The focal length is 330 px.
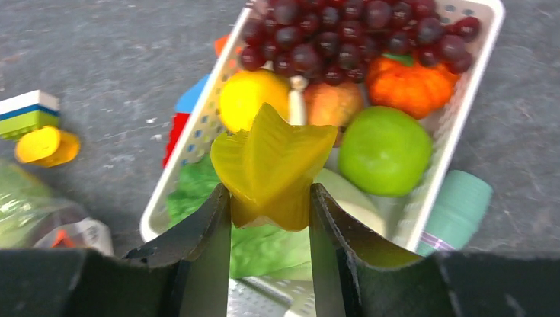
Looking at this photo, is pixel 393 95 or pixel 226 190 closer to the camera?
pixel 226 190

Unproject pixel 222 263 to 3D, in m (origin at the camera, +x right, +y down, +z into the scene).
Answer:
(-0.018, 0.033, 0.105)

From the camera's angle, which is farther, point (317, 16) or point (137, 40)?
point (137, 40)

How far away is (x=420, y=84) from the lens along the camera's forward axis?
281 millimetres

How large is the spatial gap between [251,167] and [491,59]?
0.317 metres

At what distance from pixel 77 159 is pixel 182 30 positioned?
0.214 metres

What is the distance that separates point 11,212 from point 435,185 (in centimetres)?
40.3

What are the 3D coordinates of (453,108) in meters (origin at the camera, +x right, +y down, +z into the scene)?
(0.143, -0.041, 0.271)

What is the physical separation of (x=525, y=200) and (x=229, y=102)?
0.277 metres

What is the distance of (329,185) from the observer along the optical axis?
10.37 inches

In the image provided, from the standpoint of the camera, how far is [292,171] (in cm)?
12.9

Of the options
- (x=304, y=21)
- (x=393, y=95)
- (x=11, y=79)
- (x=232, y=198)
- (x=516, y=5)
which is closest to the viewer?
(x=232, y=198)

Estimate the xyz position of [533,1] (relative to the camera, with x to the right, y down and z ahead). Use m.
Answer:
(0.257, -0.159, 0.331)

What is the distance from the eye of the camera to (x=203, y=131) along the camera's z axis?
0.310m

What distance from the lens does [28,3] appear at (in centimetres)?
50.0

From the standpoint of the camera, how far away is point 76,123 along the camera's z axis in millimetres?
429

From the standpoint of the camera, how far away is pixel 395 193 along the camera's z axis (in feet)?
0.888

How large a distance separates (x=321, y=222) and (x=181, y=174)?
19.3 cm

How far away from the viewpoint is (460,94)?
26.5 centimetres

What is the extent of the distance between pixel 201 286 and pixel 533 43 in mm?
391

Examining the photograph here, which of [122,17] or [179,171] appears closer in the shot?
[179,171]

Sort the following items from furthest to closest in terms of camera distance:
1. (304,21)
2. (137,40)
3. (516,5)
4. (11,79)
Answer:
(11,79) → (137,40) → (516,5) → (304,21)

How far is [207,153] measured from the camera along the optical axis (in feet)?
1.071
